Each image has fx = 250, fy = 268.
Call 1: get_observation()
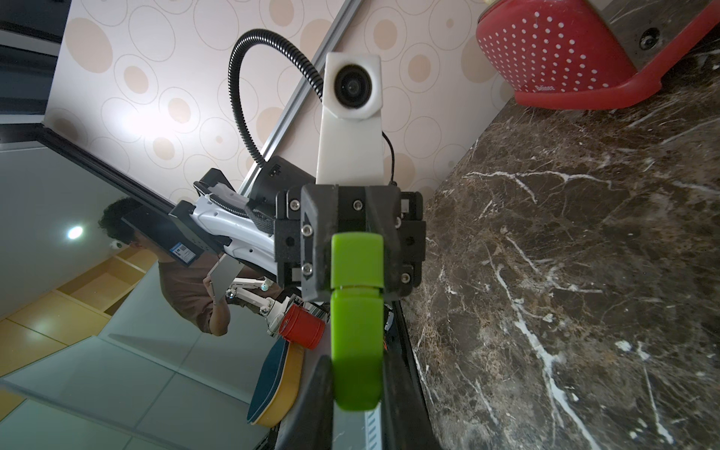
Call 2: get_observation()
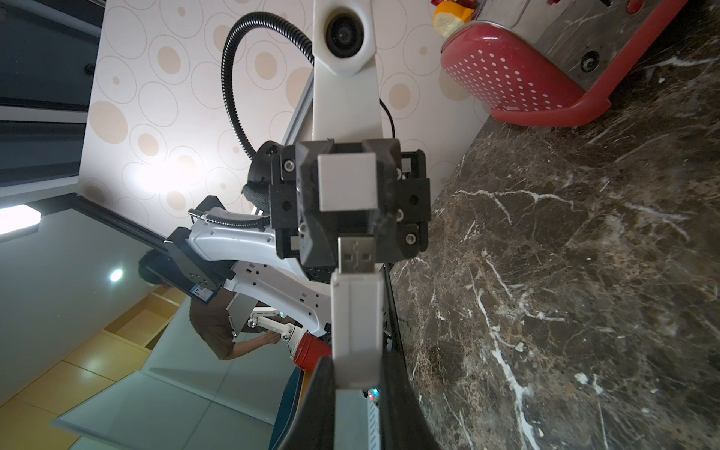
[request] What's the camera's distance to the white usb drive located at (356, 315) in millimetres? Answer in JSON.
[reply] {"value_mm": 86}
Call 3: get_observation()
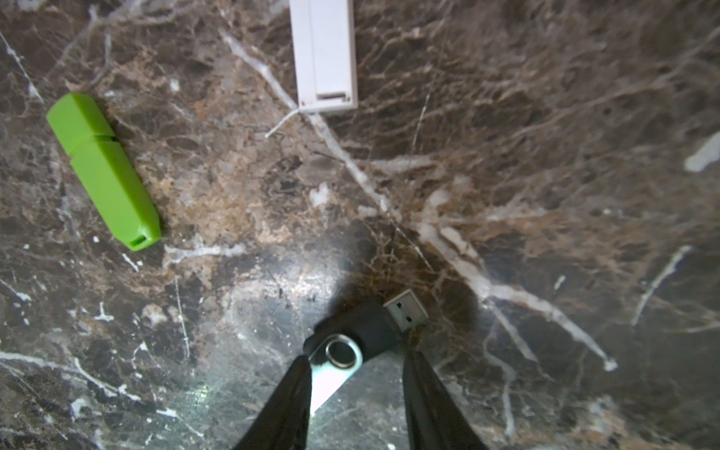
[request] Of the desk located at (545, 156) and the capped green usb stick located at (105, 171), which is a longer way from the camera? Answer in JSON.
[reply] {"value": "capped green usb stick"}
